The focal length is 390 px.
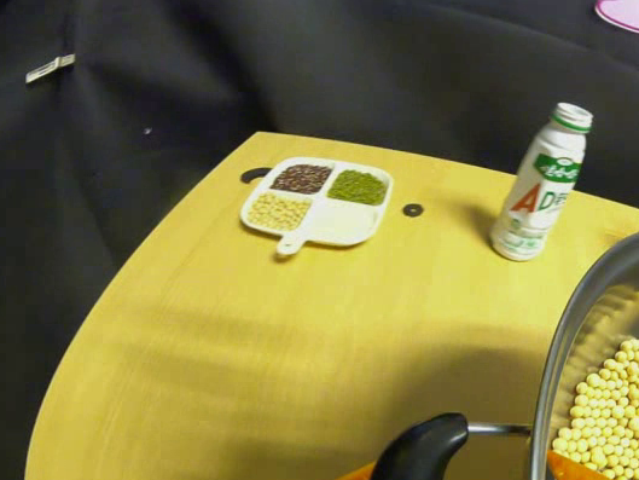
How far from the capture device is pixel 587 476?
7.5 cm

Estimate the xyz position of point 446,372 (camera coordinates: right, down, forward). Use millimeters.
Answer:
(99, 125, 288)

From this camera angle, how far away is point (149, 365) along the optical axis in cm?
30.4

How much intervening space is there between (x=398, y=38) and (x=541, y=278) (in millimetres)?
452

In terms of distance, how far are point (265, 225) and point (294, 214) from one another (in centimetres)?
3.7

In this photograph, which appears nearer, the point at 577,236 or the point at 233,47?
the point at 577,236

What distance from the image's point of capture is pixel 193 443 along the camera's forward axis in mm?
249

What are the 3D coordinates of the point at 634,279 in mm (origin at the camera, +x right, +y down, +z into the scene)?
(152, 19, 142)

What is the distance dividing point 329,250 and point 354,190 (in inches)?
4.30

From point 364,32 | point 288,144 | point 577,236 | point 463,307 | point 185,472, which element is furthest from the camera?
point 288,144

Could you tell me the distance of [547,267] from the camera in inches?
15.21

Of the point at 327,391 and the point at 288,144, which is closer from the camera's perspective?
the point at 327,391

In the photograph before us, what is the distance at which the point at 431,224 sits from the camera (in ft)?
1.48

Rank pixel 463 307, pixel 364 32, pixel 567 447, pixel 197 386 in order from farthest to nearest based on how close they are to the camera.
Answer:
pixel 364 32 → pixel 463 307 → pixel 197 386 → pixel 567 447

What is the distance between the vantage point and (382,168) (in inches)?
21.85

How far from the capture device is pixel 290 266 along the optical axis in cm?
39.4

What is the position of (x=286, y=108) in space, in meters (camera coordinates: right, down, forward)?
(-0.070, -0.246, 0.620)

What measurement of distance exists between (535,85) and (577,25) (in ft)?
0.46

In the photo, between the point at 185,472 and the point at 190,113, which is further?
the point at 190,113

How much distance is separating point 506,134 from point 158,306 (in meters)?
0.57

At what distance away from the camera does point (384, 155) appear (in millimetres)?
587

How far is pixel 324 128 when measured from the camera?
63.7 centimetres

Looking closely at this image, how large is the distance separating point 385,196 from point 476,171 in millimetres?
199
